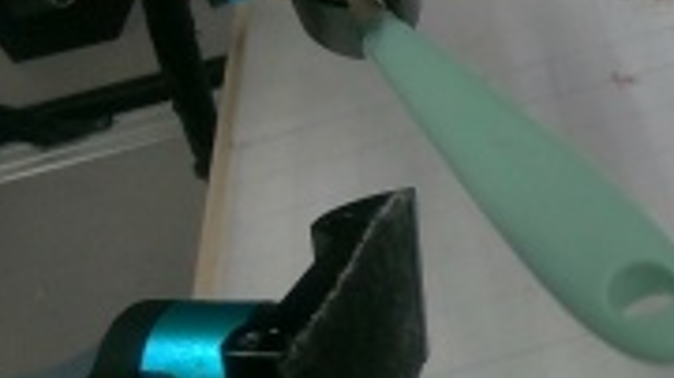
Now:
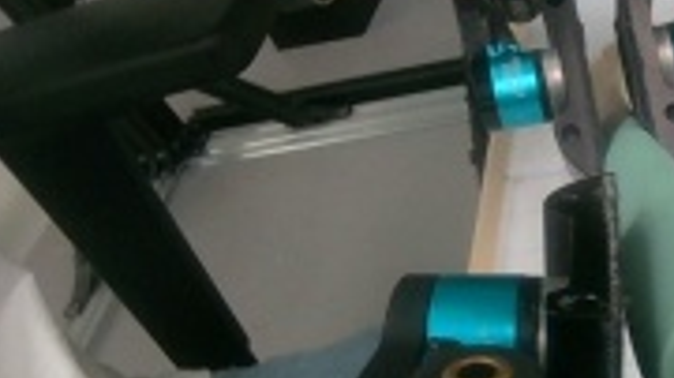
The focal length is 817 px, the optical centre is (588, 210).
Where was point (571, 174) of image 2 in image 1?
[302, 132]
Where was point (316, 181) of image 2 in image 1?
[76, 202]
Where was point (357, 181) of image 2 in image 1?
[125, 197]
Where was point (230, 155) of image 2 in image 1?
out of view
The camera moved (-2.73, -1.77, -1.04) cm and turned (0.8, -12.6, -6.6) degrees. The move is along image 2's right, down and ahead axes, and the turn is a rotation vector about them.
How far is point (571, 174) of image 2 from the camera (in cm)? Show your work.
Match in image 1: (302, 132)
Lens distortion: small
Without the rotation = (302, 132) rotated by (-0.8, 12.6, 6.6) degrees = (501, 126)
Shift in x = 501 − 571 = -70 px
Pixels from centre = 501 − 588 = -87 px
Depth = (focal length × move right − pixels from centre × move ahead) / shift = (817 × (-2.73) − (-87) × (-1.04)) / (-70) = (-2230.41 − 90.48) / (-70) = -2320.89 / (-70) = 33.2 cm
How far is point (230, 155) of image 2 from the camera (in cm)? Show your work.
Match in image 1: out of view, so can't triangulate
Estimated depth ≈ 156.4 cm
